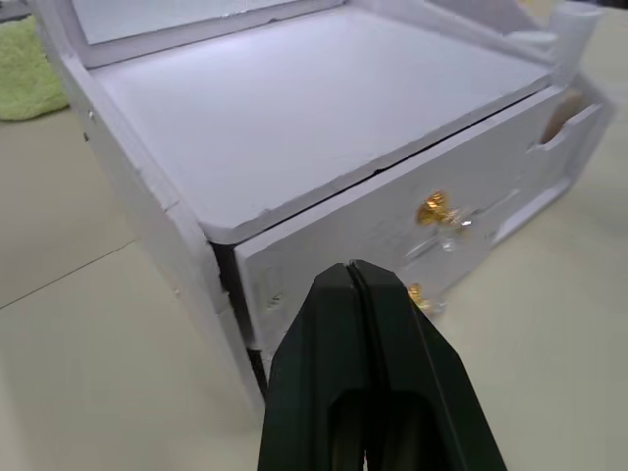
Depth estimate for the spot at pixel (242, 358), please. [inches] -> 4.7 inches.
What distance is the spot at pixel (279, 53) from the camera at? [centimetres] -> Looks like 17.2 centimetres.
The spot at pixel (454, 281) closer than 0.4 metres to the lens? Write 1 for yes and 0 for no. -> 1
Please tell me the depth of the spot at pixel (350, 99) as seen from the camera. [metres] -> The spot at pixel (350, 99) sits about 0.137 metres away.
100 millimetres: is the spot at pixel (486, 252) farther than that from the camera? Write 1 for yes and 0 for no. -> 1
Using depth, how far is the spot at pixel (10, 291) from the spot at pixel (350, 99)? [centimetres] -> Best guess: 23.5 centimetres.
